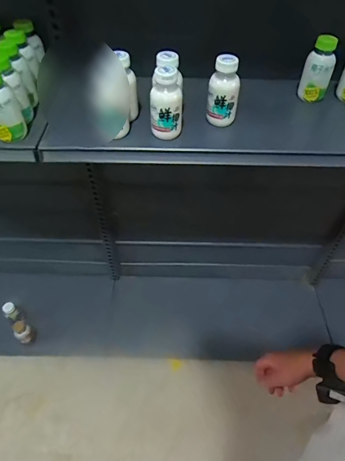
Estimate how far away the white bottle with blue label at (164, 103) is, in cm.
63.3
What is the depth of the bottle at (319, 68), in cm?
72.9
